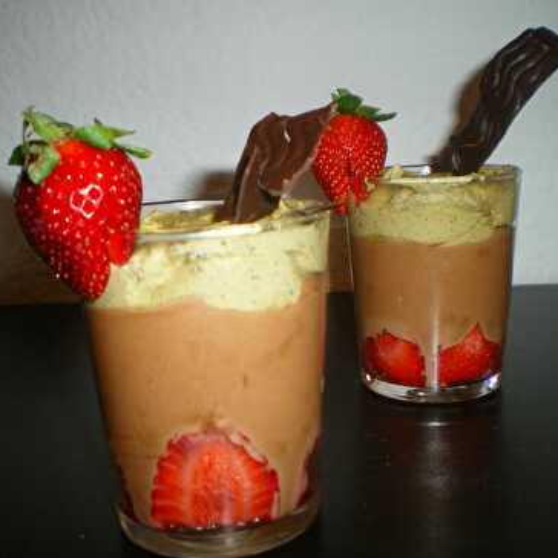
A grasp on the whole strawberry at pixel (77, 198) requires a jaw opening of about 0.031 meters.
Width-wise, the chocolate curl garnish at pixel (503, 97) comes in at 0.018 meters.
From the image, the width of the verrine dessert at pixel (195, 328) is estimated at 0.062 meters.
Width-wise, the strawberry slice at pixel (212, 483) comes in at 0.033 meters.
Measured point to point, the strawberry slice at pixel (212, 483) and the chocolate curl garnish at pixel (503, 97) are 0.194 meters apart.
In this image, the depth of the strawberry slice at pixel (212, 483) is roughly 0.291 meters.
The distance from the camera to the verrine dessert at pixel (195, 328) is 0.282 meters.
